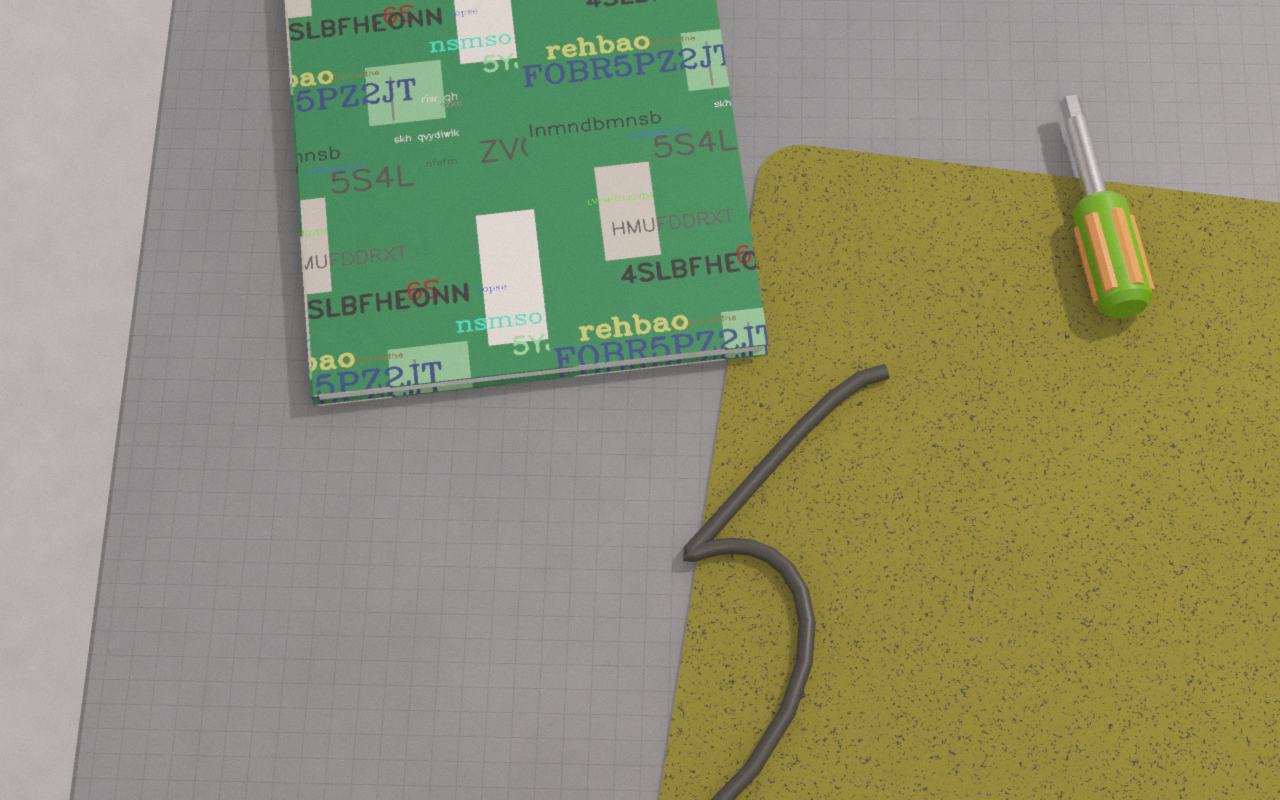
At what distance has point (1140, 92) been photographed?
103.6cm

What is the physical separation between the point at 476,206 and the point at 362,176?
4.7 centimetres

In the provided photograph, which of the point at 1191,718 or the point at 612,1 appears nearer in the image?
the point at 1191,718

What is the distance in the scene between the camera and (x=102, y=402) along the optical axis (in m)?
1.923

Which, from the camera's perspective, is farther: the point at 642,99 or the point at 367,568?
the point at 642,99

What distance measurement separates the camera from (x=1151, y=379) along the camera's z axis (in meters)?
0.980

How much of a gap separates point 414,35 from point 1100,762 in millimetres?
389

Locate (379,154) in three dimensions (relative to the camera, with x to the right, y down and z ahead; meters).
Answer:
(-0.101, -0.095, 1.019)

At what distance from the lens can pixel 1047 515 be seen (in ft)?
3.141

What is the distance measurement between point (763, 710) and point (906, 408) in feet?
0.425

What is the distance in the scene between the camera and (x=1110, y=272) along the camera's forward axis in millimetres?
976

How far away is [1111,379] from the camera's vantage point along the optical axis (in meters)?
0.980

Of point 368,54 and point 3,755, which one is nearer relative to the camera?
point 368,54

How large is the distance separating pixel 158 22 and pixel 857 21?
112.3 cm

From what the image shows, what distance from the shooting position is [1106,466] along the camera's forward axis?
38.00 inches

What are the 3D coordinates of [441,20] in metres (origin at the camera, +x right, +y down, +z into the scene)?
(-0.079, -0.151, 1.045)

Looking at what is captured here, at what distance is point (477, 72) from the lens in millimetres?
1035
